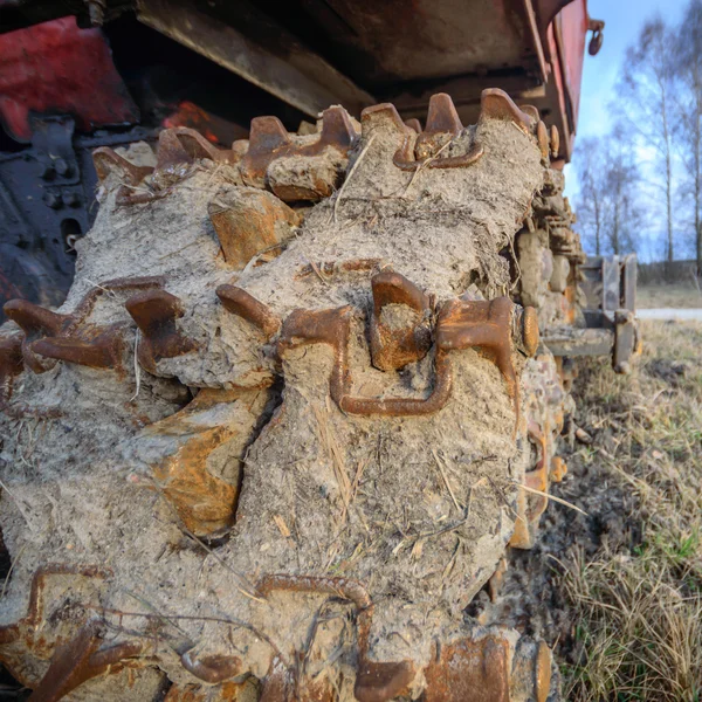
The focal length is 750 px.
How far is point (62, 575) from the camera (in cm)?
61.7
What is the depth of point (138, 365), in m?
0.677
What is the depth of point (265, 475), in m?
0.602
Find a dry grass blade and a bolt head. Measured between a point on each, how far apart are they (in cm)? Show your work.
Dry grass blade: pixel (335, 458), depth ≈ 58.2 cm
Bolt head: pixel (530, 330), depth ≈ 55.4 cm
Gap across the image ≈ 17.4 cm
Depth gap = 58.2 − 55.4 = 2.8 cm
Straight-line distance = √(gap across the image² + depth gap²) = √(17.4² + 2.8²) = 17.6 cm
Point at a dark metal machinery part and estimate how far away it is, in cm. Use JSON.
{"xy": [604, 314], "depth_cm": 155.8}
